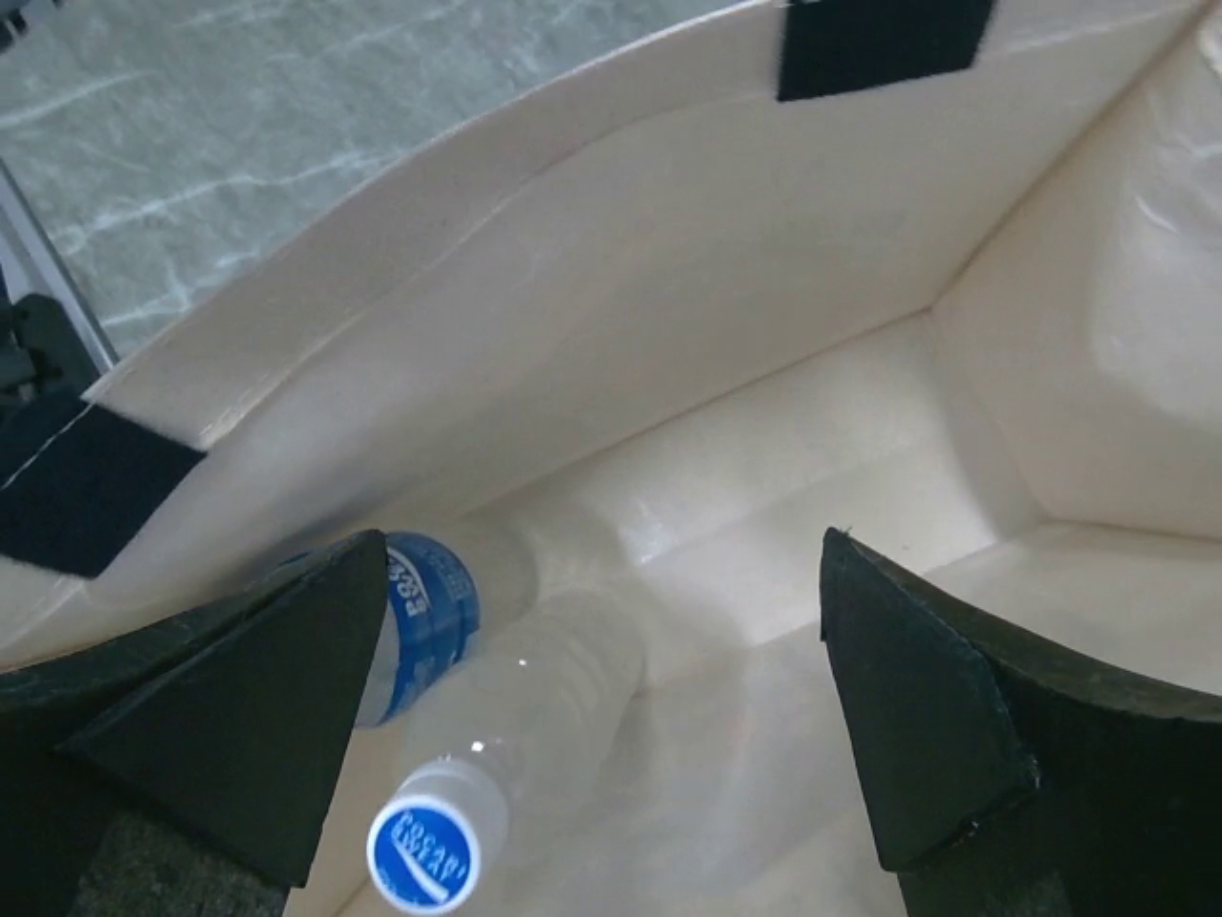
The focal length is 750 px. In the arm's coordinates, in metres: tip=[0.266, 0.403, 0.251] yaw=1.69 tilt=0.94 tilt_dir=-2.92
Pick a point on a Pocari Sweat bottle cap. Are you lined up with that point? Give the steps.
Pocari Sweat bottle cap: at (443, 830)
Going straight down, the gripper lands at: (681, 518)
Gap right in the picture ≈ -0.042 m
Gap up in the picture ≈ -0.070 m
Picture right, in the arm's axes = (cos(yaw), sin(yaw)) = (cos(1.69), sin(1.69)) = (-0.119, 0.993)
Picture up, in the arm's axes = (-sin(yaw), cos(yaw)) = (-0.993, -0.119)
Move = gap right × picture right + gap up × picture up = -0.042 × (-0.119, 0.993) + (-0.070) × (-0.993, -0.119) = (0.075, -0.033) m
Target = tip + move = (0.266, 0.403) + (0.075, -0.033) = (0.341, 0.370) m
Distance to move = √(0.075² + (-0.033)²) = 0.082 m
Lined up (within 0.02 m)? 0.082 ≥ 0.02, so no
